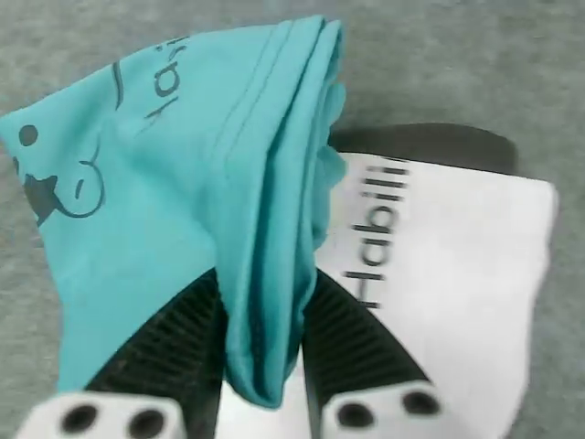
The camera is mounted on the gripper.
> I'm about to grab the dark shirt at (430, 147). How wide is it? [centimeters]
2.3 cm.
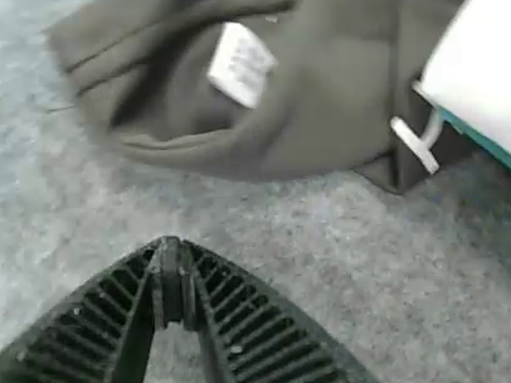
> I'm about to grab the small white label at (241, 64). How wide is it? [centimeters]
1.3 cm.
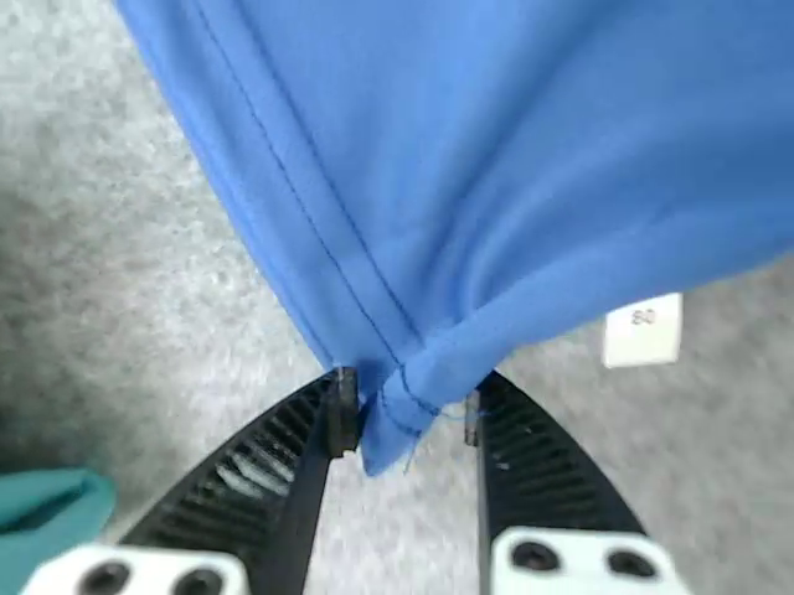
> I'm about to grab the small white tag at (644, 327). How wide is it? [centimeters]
1.8 cm.
